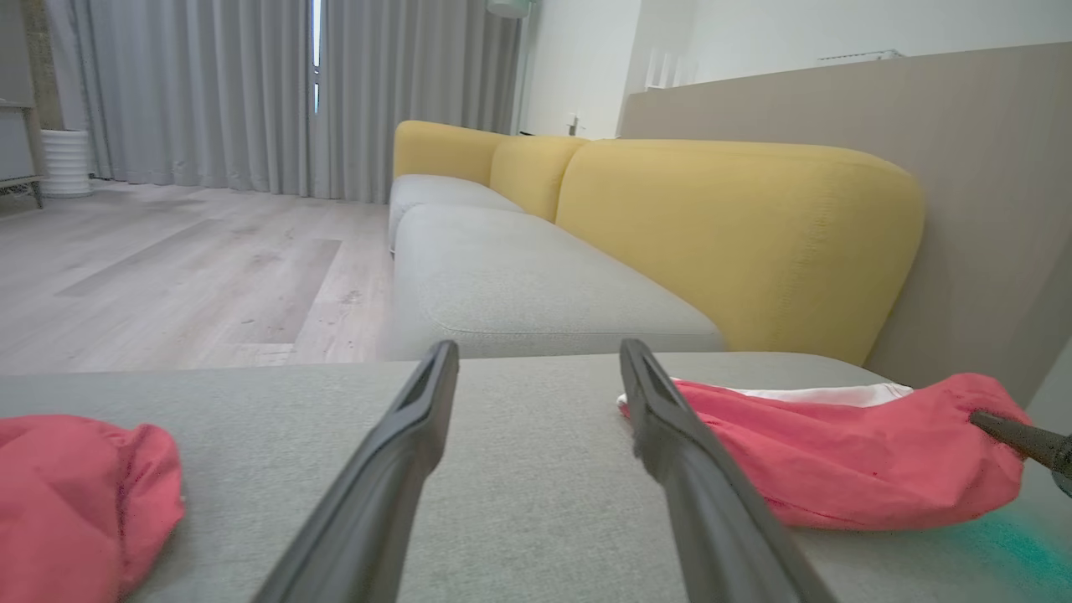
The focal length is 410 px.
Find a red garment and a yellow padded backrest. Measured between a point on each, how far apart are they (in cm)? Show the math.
Red garment: pixel (90, 474), depth ≈ 16.1 cm
Yellow padded backrest: pixel (772, 229), depth ≈ 72.7 cm
Offset in the image plane ≈ 65.1 cm
Depth offset = 72.7 − 16.1 = 56.6 cm
Straight-line distance = √(offset in the image plane² + depth offset²) = √(65.1² + 56.6²) = 86.3 cm
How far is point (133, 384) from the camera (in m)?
0.307
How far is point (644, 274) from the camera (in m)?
1.071
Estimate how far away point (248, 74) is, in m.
2.772
